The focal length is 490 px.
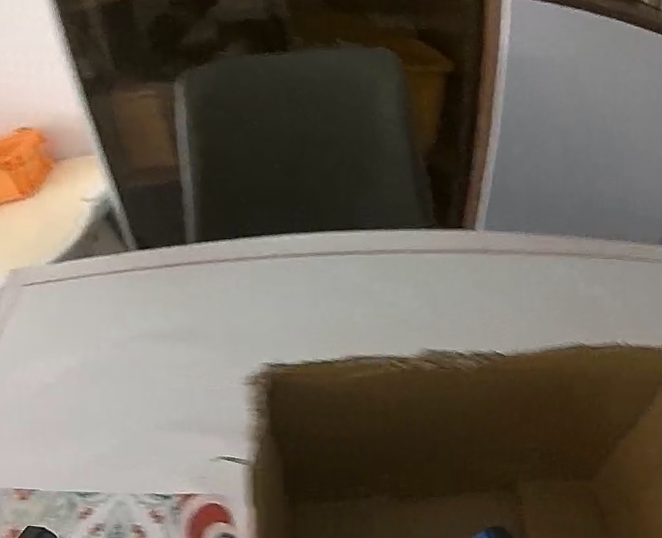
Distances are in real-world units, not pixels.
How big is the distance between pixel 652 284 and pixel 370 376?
46.3 cm

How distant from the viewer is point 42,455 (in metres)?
0.335

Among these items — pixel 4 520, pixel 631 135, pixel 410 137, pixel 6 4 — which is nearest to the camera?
pixel 4 520

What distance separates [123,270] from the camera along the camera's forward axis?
513 millimetres

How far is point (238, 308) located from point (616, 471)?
0.351 m

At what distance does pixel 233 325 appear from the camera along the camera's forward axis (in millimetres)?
441

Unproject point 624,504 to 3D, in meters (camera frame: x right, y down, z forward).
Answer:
(0.202, 0.138, 0.257)

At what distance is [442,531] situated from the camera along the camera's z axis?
280mm

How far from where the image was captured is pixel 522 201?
1.033 metres

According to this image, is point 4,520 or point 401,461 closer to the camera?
point 401,461

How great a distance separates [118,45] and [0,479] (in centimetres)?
91.6

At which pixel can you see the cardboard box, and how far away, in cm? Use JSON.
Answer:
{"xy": [431, 488], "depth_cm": 28.7}

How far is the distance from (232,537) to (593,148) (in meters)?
1.011

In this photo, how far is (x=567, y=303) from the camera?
46.3cm

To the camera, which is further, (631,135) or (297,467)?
(631,135)

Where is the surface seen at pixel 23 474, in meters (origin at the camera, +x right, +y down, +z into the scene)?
(-0.252, 0.157, 0.320)

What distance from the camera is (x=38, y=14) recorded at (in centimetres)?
107.8

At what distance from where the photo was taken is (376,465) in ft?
0.860
